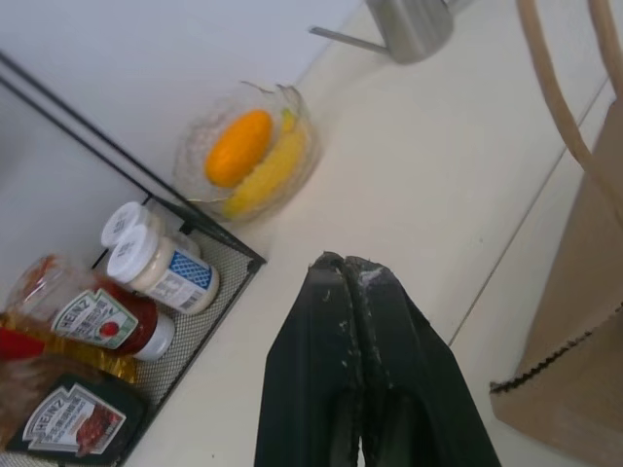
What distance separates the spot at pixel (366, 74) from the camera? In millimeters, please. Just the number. 472
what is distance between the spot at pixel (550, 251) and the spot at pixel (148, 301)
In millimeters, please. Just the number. 355
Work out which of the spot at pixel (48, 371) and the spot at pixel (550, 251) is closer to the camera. spot at pixel (550, 251)
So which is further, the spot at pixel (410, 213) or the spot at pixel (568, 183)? spot at pixel (410, 213)
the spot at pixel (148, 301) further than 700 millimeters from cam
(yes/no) no
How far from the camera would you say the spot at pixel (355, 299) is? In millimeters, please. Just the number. 73
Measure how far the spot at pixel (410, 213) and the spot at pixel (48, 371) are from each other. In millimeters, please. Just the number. 318
